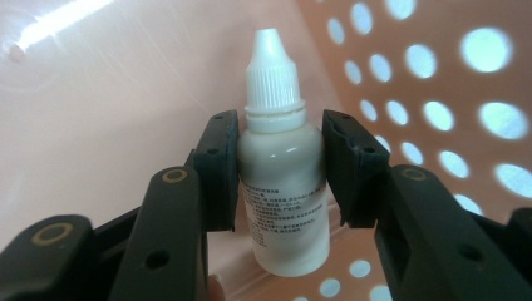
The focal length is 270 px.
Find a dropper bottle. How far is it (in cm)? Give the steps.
Pixel: (281, 168)
Edge pixels: (272, 29), (289, 276)
Apparent size = √((289 − 272)² + (276 − 29)²) = 248 px
Actual size ≈ 8.8 cm
Depth = focal length × actual size ÷ apparent size = 270 × 8.8 ÷ 248 = 9.6 cm
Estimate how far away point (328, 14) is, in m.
0.09
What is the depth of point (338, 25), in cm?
8.7
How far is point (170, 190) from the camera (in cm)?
6.7
